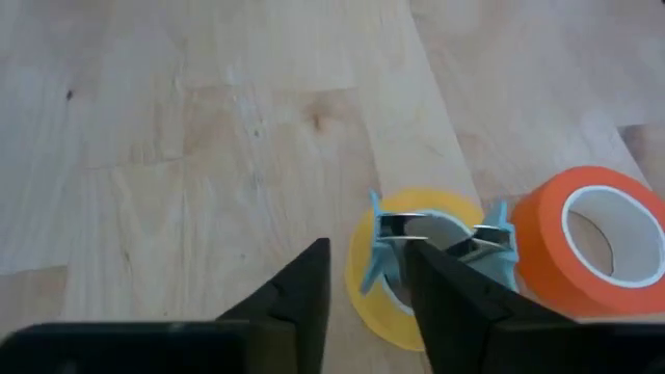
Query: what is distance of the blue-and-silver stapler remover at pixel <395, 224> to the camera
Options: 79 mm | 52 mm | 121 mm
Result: 121 mm
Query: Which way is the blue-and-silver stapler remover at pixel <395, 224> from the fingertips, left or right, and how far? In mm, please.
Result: 11 mm to the right
